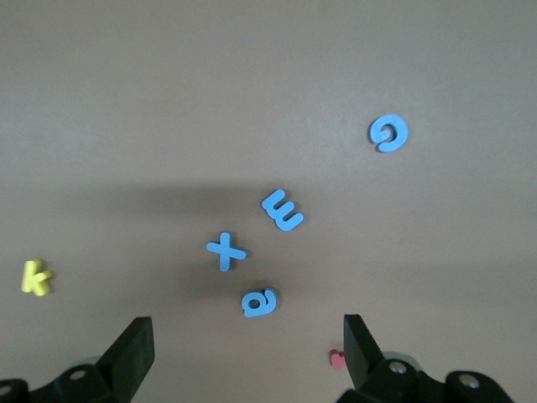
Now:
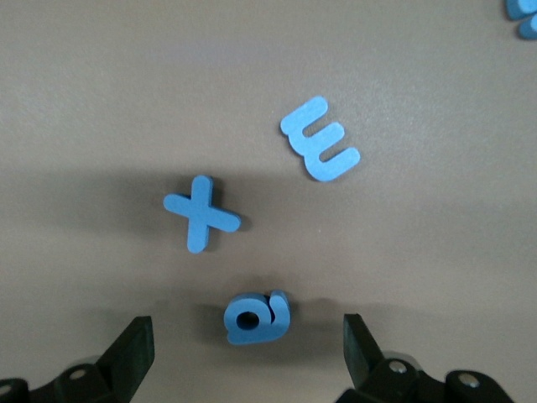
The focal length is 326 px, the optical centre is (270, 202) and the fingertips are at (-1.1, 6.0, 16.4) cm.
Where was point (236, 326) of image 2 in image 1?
[248, 307]
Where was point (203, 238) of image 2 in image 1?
[228, 263]
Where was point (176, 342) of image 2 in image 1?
[216, 315]
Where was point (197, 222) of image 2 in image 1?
[224, 255]
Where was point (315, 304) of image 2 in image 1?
[289, 293]
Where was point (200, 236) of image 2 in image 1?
[226, 262]
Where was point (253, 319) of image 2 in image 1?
[257, 303]
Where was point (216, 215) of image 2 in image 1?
[233, 251]
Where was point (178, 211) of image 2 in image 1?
[214, 251]
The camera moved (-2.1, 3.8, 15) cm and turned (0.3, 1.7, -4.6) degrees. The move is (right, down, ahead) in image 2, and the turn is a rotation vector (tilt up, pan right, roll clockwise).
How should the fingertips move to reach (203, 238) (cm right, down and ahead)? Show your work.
Match in image 1: (228, 263)
Lens distortion: small
With the camera's turn undone = (228, 263) rotated by (-0.3, -1.7, 4.6) degrees = (213, 261)
Parallax in y = 261 - 238 = 23 px
Pixels from centre = 261 - 202 = 59 px
Depth = (focal length * move down - pixels from centre * move ahead) / parallax = (326 * 3.8 - 59 * 15) / 23 = (1238.8 - 885) / 23 = 353.8 / 23 = 15.4 cm
Right of the camera = (x - centre x) * depth / focal length = (203 - 270) * 15.4 / 326 = -3.2 cm
Down from the camera = (y - centre y) * depth / focal length = (238 - 202) * 15.4 / 326 = 1.7 cm
From the fingertips = (right, down, depth) - fingertips = (-3.2, 1.7, 15.4) - (-1.1, 6.0, 16.4) = (-2.1, -4.3, -1.0) cm
Would closing now pinch that exact spot? no
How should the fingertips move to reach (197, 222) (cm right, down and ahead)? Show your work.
Match in image 1: (224, 255)
Lens distortion: small
With the camera's turn undone = (224, 255) rotated by (-0.3, -1.7, 4.6) degrees = (210, 253)
Parallax in y = 253 - 222 = 31 px
Pixels from centre = 253 - 202 = 51 px
Depth = (focal length * move down - pixels from centre * move ahead) / parallax = (326 * 3.8 - 51 * 15) / 31 = (1238.8 - 765) / 31 = 473.8 / 31 = 15.3 cm
Right of the camera = (x - centre x) * depth / focal length = (197 - 270) * 15.3 / 326 = -3.4 cm
Down from the camera = (y - centre y) * depth / focal length = (222 - 202) * 15.3 / 326 = 0.9 cm
From the fingertips = (right, down, depth) - fingertips = (-3.4, 0.9, 15.3) - (-1.1, 6.0, 16.4) = (-2.3, -5.1, -1.1) cm
Would closing now pinch that exact spot? no
